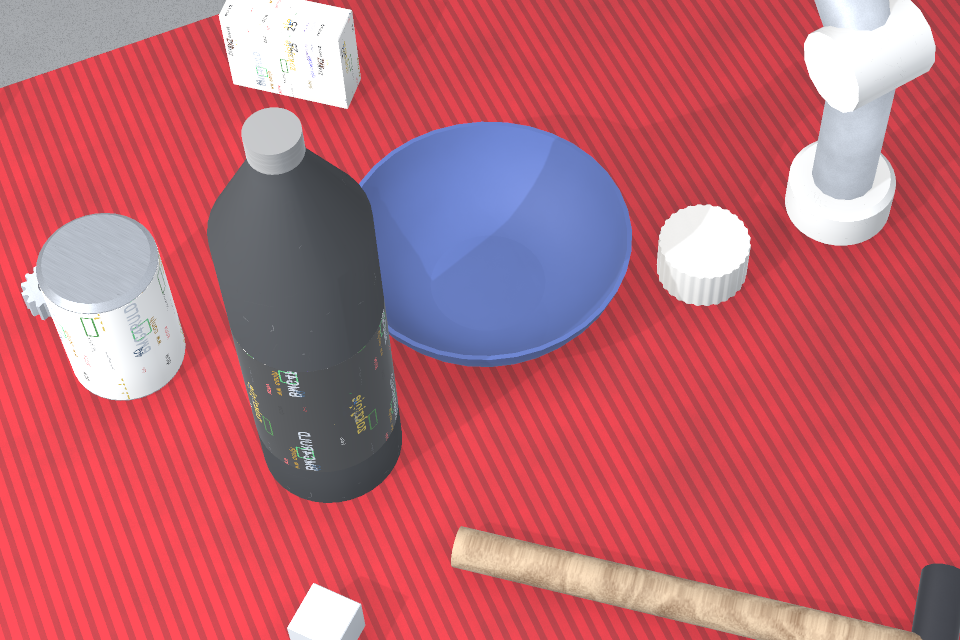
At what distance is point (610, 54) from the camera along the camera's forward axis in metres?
1.361

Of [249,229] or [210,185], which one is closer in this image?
[249,229]

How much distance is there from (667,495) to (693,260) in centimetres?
15.9

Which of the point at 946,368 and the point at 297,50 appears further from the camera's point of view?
the point at 297,50

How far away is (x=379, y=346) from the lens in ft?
3.506

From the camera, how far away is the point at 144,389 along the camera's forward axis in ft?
3.954

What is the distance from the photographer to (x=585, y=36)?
4.500ft

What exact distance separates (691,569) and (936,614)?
14.5 cm

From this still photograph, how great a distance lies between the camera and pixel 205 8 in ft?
8.321

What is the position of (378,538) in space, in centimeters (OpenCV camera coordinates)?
(-6.2, 13.3, 115.6)

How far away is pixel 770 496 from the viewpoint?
1.163 m

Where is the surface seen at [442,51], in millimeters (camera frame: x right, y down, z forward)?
(-27, -194, 1368)

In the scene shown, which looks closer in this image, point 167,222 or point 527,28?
point 167,222

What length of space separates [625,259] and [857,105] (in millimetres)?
173

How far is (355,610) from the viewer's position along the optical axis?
1.096 meters

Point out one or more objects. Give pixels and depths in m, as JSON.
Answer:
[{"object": "bowl", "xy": [495, 242], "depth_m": 1.269}, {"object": "can", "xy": [112, 305], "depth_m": 1.126}]

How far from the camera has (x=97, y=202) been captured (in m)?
1.303

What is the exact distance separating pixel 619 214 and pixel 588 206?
35mm
